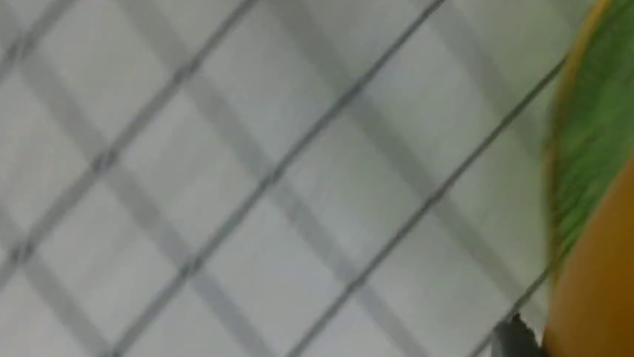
What distance is pixel 446,127 from the camera at?
A: 20.5 in
B: 92.3 in
C: 9.7 in
D: 43.6 in
C
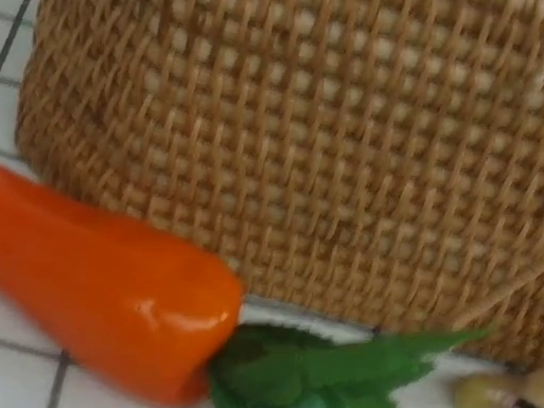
What distance is pixel 118,359 from the camera at?
A: 9.7 in
B: 48.7 in
C: 28.4 in
D: 16.6 in
A
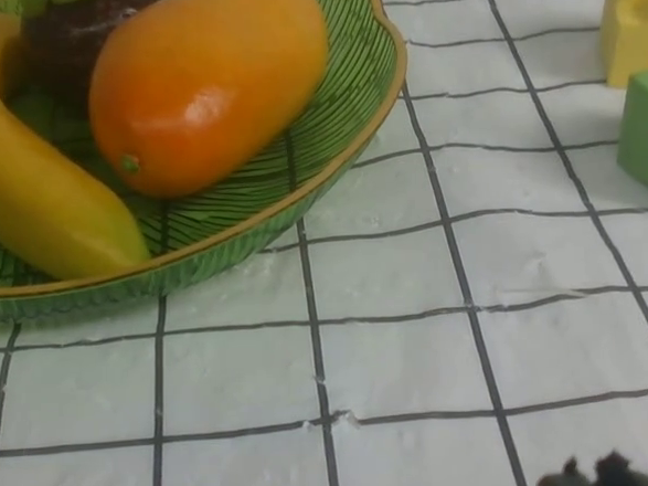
What distance is pixel 502,477 from the camera at?
A: 10.2 in
B: 19.3 in
A
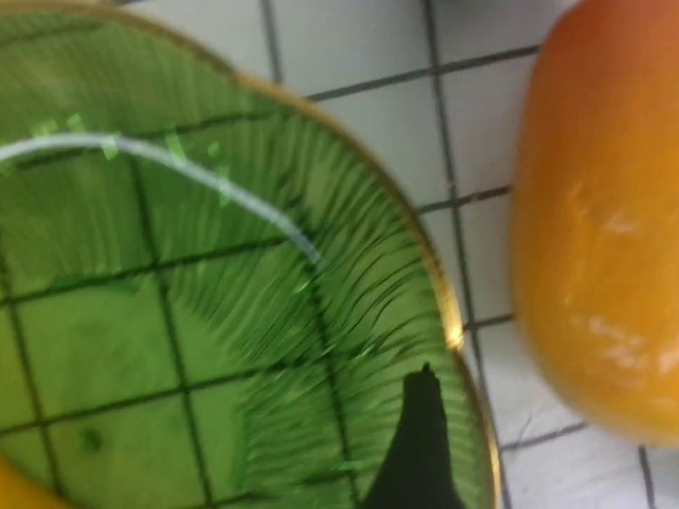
What distance is pixel 152,285 from the camera at?
A: 8.4 in
B: 4.6 in
A
